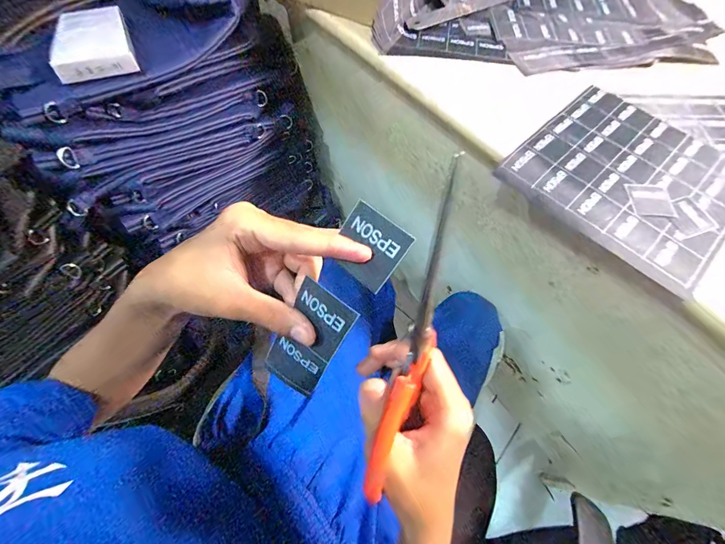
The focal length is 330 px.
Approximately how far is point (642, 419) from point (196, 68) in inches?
34.49

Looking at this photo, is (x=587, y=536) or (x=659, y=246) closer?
(x=659, y=246)

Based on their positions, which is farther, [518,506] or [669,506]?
[518,506]

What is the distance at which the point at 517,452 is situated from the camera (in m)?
0.883

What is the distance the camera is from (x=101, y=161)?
466mm

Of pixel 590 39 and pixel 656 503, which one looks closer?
pixel 590 39

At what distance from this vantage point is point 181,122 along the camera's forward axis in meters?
0.527

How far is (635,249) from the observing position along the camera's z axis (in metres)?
0.310

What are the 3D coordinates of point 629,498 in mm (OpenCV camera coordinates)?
(483, 410, 589)

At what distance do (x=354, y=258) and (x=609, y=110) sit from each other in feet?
1.364

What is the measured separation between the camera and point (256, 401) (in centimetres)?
41.0

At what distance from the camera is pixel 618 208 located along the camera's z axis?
1.076 feet

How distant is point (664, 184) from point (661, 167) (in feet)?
0.081

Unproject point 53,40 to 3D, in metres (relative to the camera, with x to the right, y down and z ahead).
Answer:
(-0.441, -0.331, 0.465)

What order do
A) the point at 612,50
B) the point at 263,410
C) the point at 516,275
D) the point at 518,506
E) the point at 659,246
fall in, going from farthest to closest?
the point at 518,506
the point at 516,275
the point at 612,50
the point at 263,410
the point at 659,246

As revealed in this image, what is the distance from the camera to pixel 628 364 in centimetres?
51.6

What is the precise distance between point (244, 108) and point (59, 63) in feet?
0.784

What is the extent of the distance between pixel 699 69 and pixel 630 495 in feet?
2.282

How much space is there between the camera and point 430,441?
196 millimetres

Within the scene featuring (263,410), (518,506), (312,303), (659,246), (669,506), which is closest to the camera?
(312,303)

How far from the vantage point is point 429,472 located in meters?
0.197

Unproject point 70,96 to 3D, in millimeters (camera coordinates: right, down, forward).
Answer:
(-381, -229, 425)

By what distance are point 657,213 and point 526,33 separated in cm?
31.6
